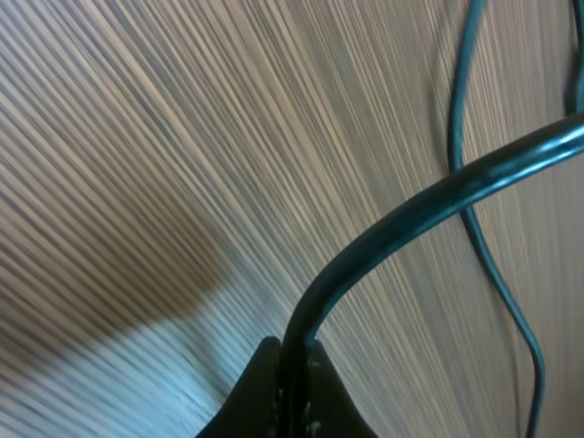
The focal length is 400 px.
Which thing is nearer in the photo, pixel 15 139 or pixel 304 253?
pixel 15 139

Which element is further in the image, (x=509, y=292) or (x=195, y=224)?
(x=509, y=292)

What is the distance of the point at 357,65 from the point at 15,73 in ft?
0.302

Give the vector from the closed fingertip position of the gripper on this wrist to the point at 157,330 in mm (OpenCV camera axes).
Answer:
(-34, -6, 5)

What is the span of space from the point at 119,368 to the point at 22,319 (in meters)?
0.026

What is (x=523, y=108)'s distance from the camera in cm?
20.1

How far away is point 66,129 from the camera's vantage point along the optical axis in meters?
0.080

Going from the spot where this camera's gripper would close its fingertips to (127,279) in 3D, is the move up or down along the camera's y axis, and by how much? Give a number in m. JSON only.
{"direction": "up", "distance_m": 0.020}

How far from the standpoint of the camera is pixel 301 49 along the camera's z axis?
0.112 meters

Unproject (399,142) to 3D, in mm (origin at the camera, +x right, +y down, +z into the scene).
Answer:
(40, -28, 146)

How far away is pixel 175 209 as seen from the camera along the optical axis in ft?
0.321

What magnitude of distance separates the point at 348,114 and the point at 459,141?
6.1 cm

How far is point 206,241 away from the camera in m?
0.105

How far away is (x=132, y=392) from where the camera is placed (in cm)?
10.0

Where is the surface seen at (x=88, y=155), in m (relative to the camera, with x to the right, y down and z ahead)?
(-0.043, -0.014, 0.084)

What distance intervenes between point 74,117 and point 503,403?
0.298 meters

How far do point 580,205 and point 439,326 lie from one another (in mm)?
177

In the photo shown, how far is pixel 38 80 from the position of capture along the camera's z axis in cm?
7.6

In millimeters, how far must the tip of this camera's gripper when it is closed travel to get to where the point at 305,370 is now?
21

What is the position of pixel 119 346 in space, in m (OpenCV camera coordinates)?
(-0.042, 0.031, 0.095)

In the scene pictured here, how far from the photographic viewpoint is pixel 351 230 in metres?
0.138

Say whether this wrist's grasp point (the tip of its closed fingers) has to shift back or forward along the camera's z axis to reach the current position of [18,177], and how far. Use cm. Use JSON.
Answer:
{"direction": "back", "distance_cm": 1.8}

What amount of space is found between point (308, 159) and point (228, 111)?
3.0cm

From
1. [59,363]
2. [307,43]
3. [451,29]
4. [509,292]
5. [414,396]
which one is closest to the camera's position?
[59,363]

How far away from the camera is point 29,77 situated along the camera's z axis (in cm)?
7.5

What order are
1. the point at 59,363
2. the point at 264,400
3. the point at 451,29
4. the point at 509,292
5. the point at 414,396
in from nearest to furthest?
the point at 264,400 < the point at 59,363 < the point at 451,29 < the point at 414,396 < the point at 509,292
